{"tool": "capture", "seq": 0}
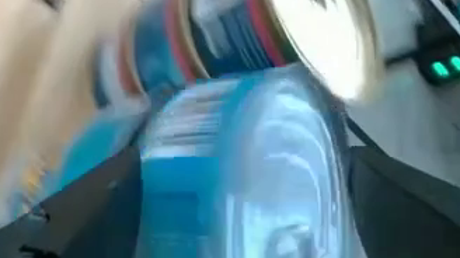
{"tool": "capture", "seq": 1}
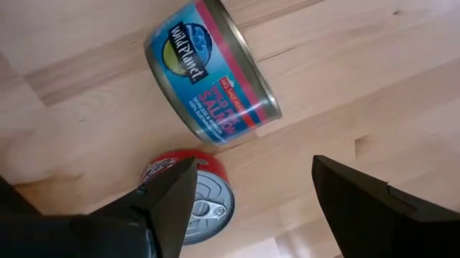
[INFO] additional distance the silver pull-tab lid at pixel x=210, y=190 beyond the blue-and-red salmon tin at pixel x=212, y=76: 9.1 cm
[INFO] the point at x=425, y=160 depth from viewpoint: 28.0 cm
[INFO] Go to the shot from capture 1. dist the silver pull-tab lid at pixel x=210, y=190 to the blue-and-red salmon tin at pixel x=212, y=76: 11.9 cm
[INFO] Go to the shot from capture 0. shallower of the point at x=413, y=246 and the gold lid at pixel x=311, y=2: the point at x=413, y=246
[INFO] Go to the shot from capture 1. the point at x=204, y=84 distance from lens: 10.8 cm
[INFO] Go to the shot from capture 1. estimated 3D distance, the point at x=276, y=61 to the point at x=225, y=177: 11.0 cm
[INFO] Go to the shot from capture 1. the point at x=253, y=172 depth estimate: 23.7 cm
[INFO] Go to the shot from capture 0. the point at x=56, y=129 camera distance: 22.2 cm
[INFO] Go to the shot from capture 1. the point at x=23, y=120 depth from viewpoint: 17.9 cm
